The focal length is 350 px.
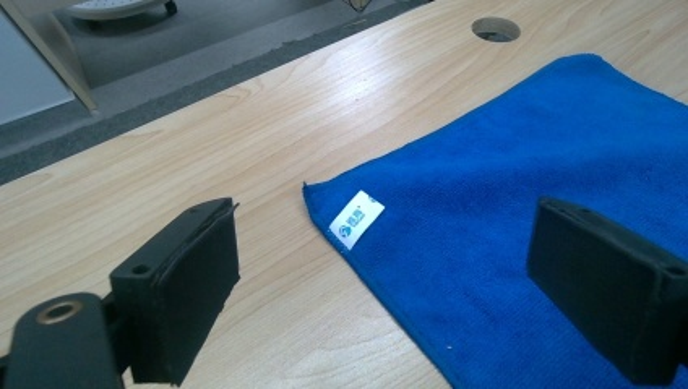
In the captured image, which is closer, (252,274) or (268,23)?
(252,274)

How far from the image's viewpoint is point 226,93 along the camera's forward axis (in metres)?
0.319

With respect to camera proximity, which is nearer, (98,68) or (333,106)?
(333,106)

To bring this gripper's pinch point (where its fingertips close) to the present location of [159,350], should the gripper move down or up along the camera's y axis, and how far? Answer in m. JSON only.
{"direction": "down", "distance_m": 0.021}

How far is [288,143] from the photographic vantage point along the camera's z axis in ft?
0.915

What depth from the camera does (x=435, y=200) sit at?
9.21 inches

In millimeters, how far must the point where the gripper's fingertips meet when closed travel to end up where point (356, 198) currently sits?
120

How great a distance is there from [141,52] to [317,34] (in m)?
0.717

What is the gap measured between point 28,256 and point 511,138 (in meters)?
0.349

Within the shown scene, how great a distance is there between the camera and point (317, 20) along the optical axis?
1.523 m

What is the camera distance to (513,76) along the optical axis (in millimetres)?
317

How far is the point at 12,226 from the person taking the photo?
24.3 centimetres

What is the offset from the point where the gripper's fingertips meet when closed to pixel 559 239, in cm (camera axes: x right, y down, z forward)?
(4.3, 0.4, -2.7)

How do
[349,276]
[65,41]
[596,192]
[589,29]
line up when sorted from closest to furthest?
[349,276] < [596,192] < [589,29] < [65,41]

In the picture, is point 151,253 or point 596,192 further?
point 596,192

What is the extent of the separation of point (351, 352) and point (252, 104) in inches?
8.68

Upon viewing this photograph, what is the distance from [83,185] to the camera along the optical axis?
0.262 meters

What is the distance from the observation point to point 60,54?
1154mm

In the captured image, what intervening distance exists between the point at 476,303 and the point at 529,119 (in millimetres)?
167

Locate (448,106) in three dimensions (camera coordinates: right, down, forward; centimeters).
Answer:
(8.8, -7.5, 29.7)

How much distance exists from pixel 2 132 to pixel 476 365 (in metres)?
1.526

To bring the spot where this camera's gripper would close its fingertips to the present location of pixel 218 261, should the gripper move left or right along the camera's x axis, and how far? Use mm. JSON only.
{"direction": "left", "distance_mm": 40}

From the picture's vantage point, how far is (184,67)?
1.351m

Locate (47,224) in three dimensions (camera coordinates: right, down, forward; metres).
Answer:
(-0.206, 0.021, 0.242)

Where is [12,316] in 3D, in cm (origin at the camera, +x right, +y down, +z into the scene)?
(-19.4, 7.2, 20.5)

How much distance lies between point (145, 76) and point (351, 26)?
845 millimetres

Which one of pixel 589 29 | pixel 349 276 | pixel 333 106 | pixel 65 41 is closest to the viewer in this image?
pixel 349 276
